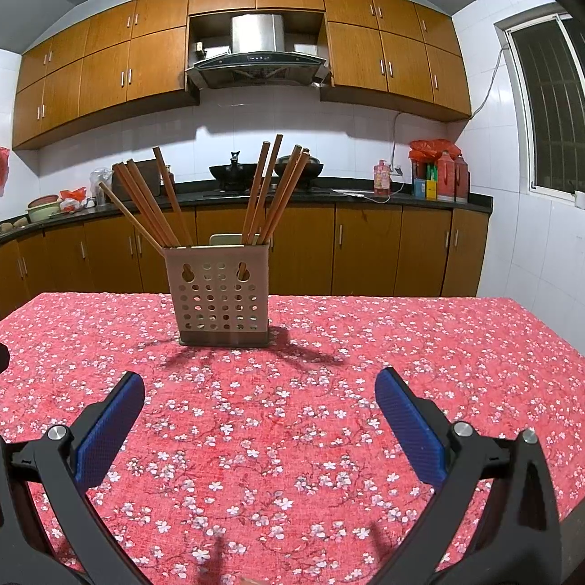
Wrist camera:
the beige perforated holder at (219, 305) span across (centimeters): 12.9
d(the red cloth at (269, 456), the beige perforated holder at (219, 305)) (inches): 8.0
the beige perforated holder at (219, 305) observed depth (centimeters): 36.4
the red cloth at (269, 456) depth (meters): 0.219
